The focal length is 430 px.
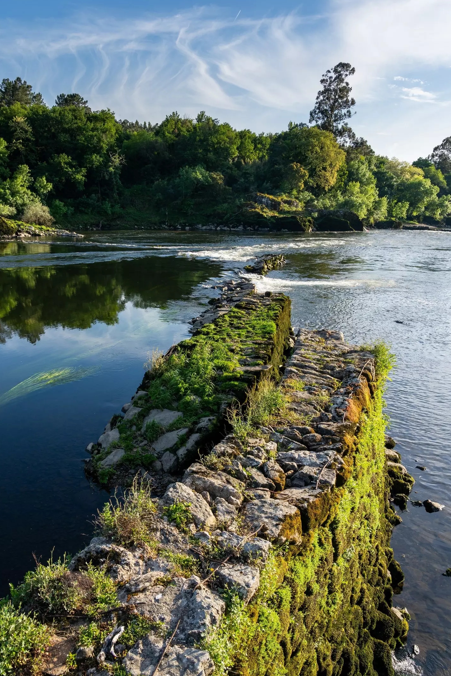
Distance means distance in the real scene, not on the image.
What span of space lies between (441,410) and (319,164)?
6947 cm

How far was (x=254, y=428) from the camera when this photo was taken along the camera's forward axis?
631 cm

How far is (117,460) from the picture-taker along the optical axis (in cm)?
699

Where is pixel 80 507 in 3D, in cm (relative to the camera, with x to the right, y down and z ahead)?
(-211, 247, 619)

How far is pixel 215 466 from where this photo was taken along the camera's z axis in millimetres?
5352

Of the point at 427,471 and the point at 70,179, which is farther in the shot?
the point at 70,179

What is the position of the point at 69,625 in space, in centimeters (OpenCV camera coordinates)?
(-120, 220, 325)

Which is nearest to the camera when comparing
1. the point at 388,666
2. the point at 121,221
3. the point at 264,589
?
the point at 264,589

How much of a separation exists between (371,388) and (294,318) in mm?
8406

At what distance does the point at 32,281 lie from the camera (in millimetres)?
21969

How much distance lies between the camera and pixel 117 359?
1169 cm

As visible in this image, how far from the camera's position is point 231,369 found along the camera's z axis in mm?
8680

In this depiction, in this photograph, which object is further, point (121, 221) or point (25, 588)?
point (121, 221)

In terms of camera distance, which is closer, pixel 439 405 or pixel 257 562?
pixel 257 562

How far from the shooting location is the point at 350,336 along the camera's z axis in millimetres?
14384

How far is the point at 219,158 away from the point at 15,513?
7622 cm

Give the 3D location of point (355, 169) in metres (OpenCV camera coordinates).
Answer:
(23.85, -31.07, 80.10)

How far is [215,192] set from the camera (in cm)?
6555

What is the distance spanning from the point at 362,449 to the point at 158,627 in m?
4.05

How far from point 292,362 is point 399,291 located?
14.7 m

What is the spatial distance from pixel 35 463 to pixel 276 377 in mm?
4950

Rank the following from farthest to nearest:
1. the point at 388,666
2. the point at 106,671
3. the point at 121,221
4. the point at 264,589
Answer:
the point at 121,221 > the point at 388,666 > the point at 264,589 > the point at 106,671

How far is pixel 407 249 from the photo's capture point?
3979 centimetres
